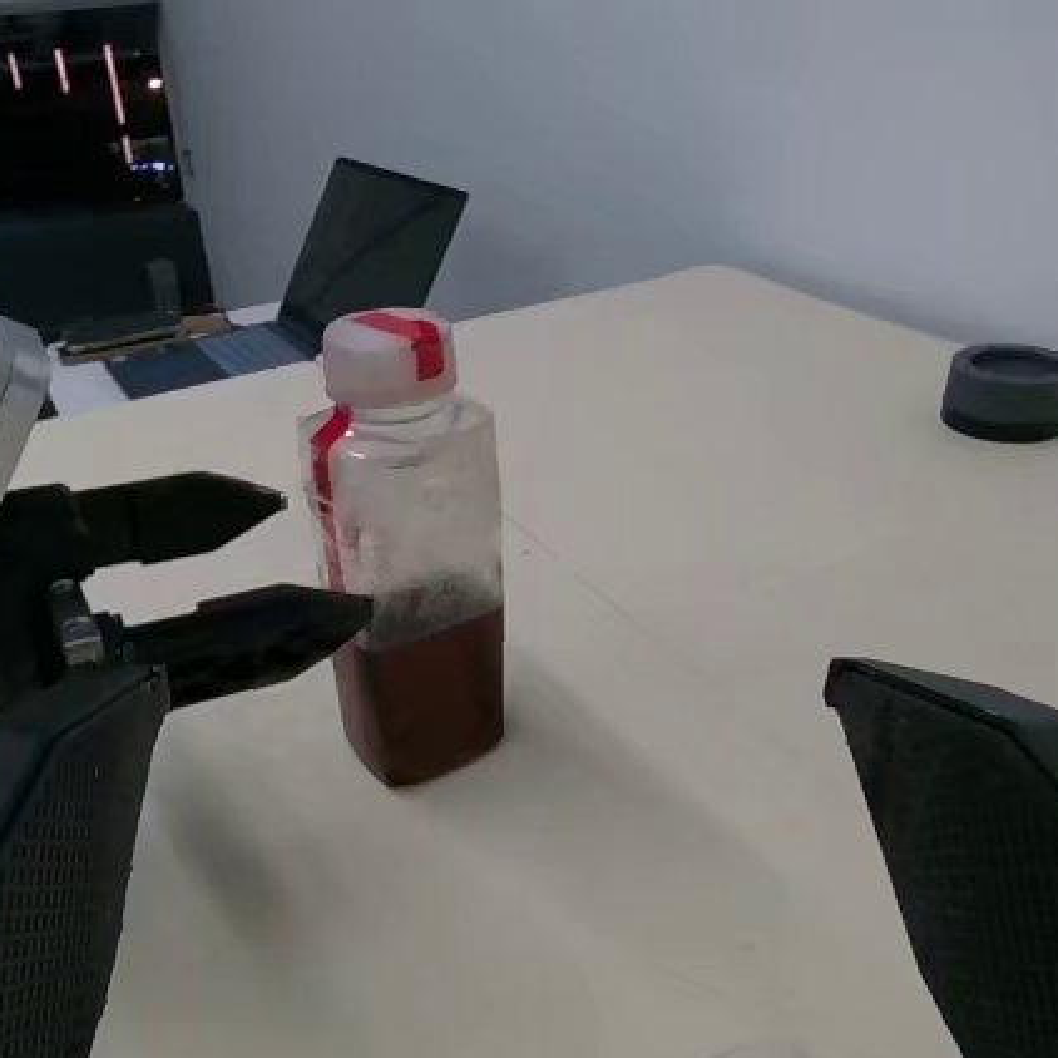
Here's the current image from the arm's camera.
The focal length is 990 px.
1. A slot cut to match the width of the bottle at (x=404, y=495) is used for the white cap at (x=389, y=357). Is the slot too wide or too narrow for it?
too wide
2. If a list named the white cap at (x=389, y=357) as the bulky one and the bottle at (x=404, y=495) as the compact one, would the list contain an error?
yes
